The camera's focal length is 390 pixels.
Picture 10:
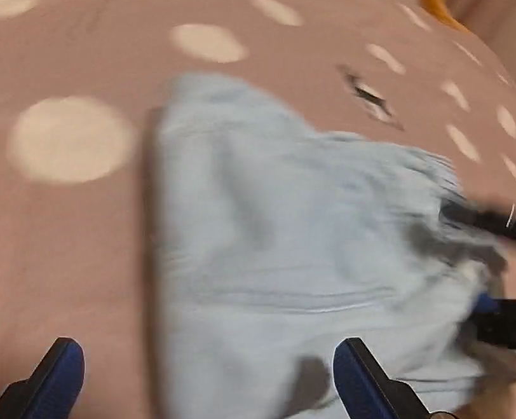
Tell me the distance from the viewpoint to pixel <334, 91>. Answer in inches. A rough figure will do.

approx. 16 inches

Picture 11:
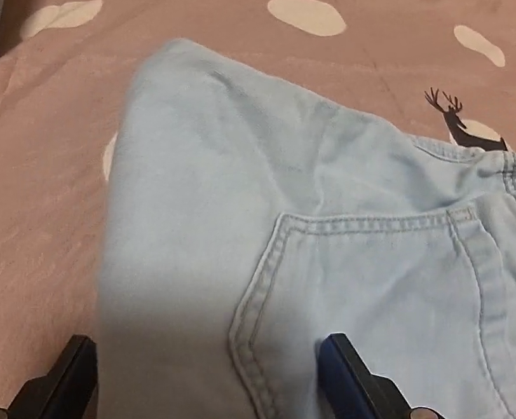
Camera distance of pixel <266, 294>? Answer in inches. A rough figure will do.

approx. 4 inches

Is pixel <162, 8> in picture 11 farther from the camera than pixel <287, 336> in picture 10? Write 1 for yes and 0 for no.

1

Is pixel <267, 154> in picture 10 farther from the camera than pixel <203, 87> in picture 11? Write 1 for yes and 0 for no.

1

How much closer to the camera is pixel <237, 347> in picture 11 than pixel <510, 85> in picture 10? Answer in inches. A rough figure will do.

29 inches

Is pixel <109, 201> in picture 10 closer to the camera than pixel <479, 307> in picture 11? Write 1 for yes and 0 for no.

0

